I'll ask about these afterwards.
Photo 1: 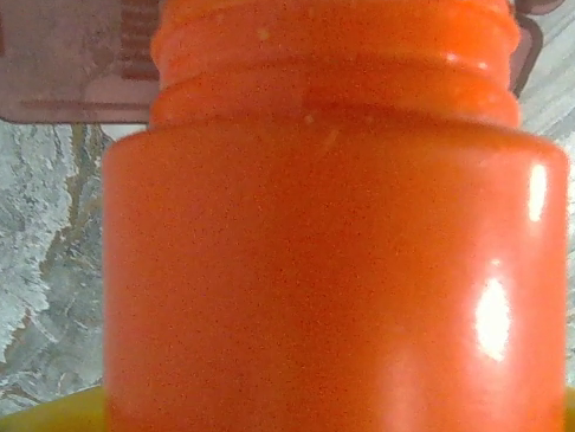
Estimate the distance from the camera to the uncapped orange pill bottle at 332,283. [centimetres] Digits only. 5
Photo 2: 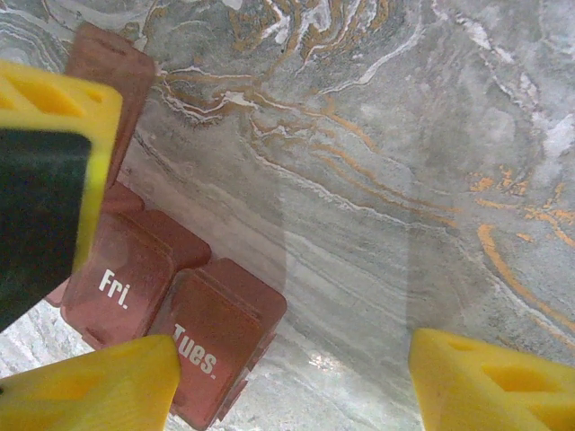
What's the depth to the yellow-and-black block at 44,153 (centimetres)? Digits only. 5
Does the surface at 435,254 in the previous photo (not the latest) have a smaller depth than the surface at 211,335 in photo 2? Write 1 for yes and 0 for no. 1
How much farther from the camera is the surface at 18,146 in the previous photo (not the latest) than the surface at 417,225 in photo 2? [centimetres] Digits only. 3
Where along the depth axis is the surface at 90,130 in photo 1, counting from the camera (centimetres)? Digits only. 12
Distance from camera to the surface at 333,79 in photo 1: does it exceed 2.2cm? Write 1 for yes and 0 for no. 1
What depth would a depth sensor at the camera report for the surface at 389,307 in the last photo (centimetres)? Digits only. 10
